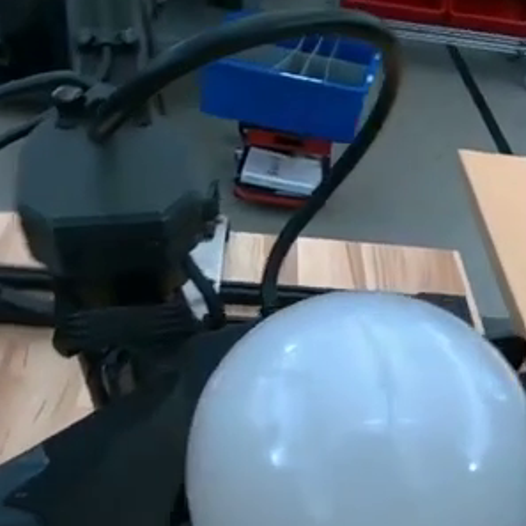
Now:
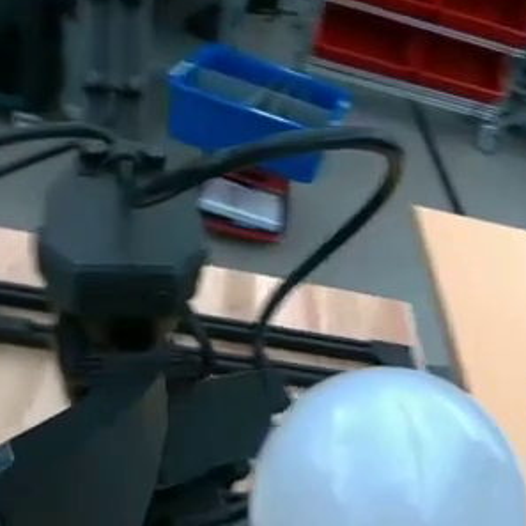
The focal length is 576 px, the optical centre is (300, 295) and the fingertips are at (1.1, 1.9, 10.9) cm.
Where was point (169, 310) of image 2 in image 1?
[168, 263]
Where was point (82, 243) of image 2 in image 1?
[59, 197]
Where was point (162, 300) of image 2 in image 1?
[156, 252]
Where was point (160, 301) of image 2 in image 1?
[155, 254]
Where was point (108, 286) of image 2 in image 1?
[93, 240]
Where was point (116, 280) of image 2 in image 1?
[98, 233]
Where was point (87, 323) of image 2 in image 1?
[81, 286]
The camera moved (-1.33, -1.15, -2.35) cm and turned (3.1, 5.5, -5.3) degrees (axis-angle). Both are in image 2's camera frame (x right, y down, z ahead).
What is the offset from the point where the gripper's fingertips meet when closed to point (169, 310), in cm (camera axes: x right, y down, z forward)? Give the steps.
In image 1: (168, 263)
Lens distortion: small
Corrected for the turn = (168, 263) rotated by (-3.1, -5.5, 5.3) degrees = (111, 279)
Shift in x = 111 - 169 = -58 px
Pixels from centre = 111 - 300 = -189 px
Depth = (focal length × move right - pixels from centre × move ahead) / shift = (576 × (-1.33) - (-189) × (-2.35)) / (-58) = (-766.08 - 444.15) / (-58) = -1210.23 / (-58) = 20.9 cm
Right of the camera = (x - centre x) × depth / focal length = (169 - 300) × 20.9 / 576 = -4.8 cm
Down from the camera = (y - centre y) × depth / focal length = (310 - 295) × 20.9 / 576 = 0.5 cm
Offset = (right, down, depth) - fingertips = (-4.8, 0.5, 20.9) - (1.1, 1.9, 10.9) = (-5.9, -1.4, 10.0) cm
Is that point where the fingertips would close? no
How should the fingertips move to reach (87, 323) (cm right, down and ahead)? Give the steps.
In image 1: (81, 286)
Lens distortion: small
Corrected for the turn = (81, 286) rotated by (-3.1, -5.5, 5.3) degrees = (16, 294)
Shift in x = 16 - 87 = -71 px
Pixels from centre = 16 - 300 = -284 px
Depth = (focal length × move right - pixels from centre × move ahead) / shift = (576 × (-1.33) - (-284) × (-2.35)) / (-71) = (-766.08 - 667.4) / (-71) = -1433.48 / (-71) = 20.2 cm
Right of the camera = (x - centre x) × depth / focal length = (87 - 300) × 20.2 / 576 = -7.5 cm
Down from the camera = (y - centre y) × depth / focal length = (323 - 295) × 20.2 / 576 = 1.0 cm
Offset = (right, down, depth) - fingertips = (-7.5, 1.0, 20.2) - (1.1, 1.9, 10.9) = (-8.6, -0.9, 9.3) cm
Is that point where the fingertips would close? no
